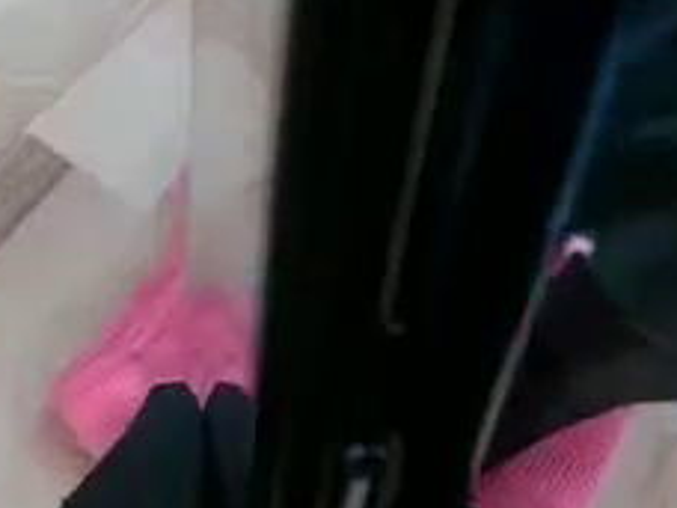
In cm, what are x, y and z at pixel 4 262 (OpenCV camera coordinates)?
(-9.0, 0.2, 24.9)

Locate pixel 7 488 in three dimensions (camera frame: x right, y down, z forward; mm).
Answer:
(-78, 55, 216)

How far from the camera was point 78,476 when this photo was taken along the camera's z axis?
226 mm

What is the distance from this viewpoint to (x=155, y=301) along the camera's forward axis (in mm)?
264

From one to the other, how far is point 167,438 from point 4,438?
0.15m

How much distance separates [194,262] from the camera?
27.7cm

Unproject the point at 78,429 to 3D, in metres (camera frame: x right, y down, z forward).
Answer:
(-0.065, 0.044, 0.232)

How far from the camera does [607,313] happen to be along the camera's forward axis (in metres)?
0.19

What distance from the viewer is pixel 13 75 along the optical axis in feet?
0.94

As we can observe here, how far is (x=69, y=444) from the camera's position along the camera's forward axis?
22.9cm

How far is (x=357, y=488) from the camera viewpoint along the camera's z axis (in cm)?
6.8

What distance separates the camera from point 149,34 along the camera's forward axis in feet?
1.06

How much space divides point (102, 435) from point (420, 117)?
0.640 feet

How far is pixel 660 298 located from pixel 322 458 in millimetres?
129

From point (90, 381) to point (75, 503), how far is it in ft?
0.57

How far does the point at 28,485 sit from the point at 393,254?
18.3cm

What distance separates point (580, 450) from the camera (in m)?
0.29
